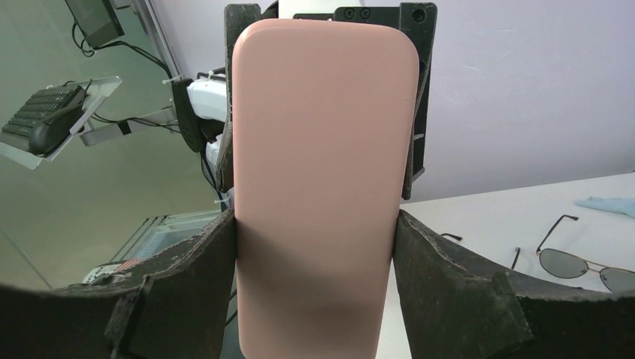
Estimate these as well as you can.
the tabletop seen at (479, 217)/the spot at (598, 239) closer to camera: The spot at (598, 239)
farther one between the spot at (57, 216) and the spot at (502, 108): The spot at (57, 216)
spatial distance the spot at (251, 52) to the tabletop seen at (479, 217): 66.7 centimetres
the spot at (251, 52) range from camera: 10.9 centimetres
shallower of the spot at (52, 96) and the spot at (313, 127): The spot at (313, 127)
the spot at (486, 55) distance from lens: 65.7 centimetres
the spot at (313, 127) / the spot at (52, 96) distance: 74.4 centimetres
